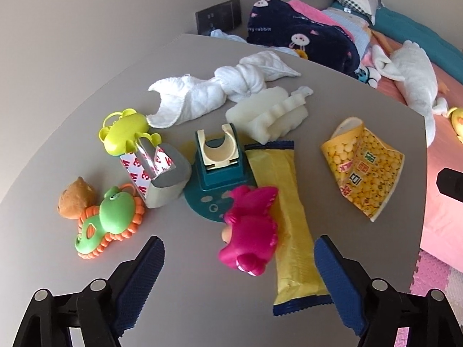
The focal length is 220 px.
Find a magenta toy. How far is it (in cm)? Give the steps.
Pixel: (250, 232)
Edge pixels: (226, 226), (277, 233)
Size in the image = √((277 - 226)² + (233 - 226)²) = 51 px
Real size ≈ 3.4 cm
Depth = focal length · real size / size in the image = 220 · 3.4 / 51 = 14.7 cm
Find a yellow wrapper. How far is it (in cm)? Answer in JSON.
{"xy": [366, 167], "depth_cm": 19.3}
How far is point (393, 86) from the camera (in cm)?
73.7
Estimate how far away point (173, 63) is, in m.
0.32
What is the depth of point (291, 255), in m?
0.14
